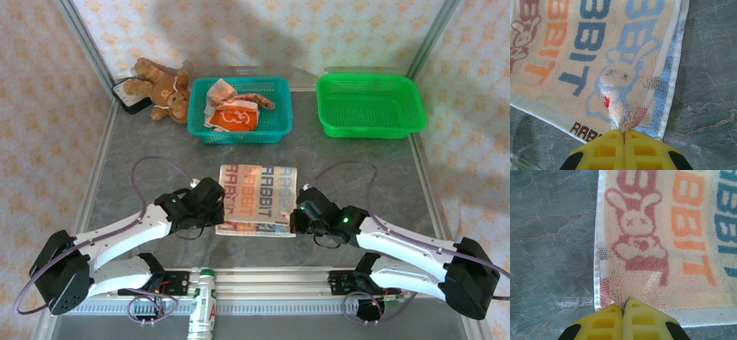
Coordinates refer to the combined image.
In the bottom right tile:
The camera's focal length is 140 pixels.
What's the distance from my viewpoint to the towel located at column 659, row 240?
Approximately 0.133 metres.
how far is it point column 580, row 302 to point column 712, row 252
Approximately 0.149 metres.
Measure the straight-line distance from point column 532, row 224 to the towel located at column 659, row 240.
Approximately 0.116 metres.
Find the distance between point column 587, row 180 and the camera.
Approximately 0.132 metres.
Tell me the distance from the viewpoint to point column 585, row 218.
Approximately 0.135 metres.
